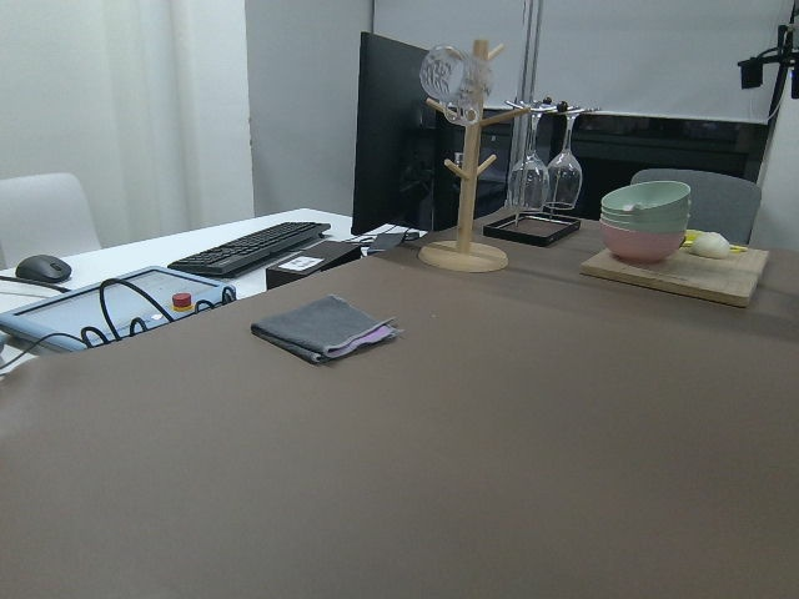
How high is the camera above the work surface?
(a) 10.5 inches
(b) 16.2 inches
(a) 10.5 inches

